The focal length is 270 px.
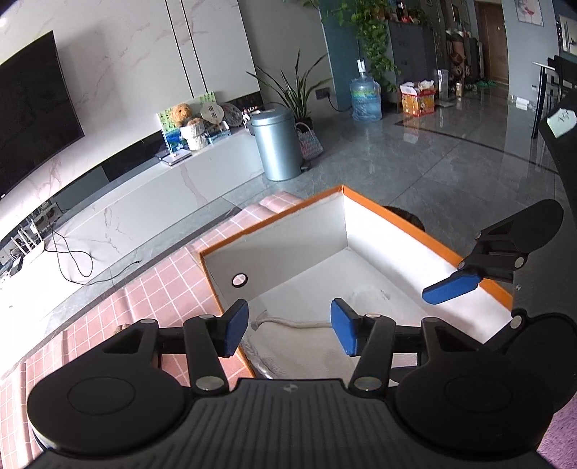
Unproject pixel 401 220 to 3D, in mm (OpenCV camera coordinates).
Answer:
(123, -23, 281)

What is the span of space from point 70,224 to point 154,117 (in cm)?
78.8

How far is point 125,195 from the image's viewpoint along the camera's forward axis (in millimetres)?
1199

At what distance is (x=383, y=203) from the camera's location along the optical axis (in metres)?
1.208

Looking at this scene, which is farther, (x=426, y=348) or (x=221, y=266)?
(x=221, y=266)

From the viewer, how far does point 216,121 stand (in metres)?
1.498

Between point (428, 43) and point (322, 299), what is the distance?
340.9 centimetres

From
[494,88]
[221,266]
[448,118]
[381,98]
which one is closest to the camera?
[221,266]

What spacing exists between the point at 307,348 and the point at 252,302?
0.136 m

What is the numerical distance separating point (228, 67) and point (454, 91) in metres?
3.228

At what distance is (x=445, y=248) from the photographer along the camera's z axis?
237 millimetres

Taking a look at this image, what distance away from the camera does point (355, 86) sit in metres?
2.075

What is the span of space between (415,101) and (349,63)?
72.4cm

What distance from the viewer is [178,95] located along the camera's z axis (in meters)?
1.363

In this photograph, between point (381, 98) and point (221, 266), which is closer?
point (221, 266)

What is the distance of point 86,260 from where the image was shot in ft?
3.778

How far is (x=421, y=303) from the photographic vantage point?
0.312 m

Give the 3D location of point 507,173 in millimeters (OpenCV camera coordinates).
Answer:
(1335, -418, 1213)

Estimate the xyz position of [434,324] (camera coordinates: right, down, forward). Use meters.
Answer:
(0.055, 0.031, 0.088)

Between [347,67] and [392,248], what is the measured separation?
243.8 cm

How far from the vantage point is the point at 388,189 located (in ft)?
4.226

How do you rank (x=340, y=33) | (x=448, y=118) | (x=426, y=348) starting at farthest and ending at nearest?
1. (x=448, y=118)
2. (x=340, y=33)
3. (x=426, y=348)

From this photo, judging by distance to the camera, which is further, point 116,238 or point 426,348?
point 116,238
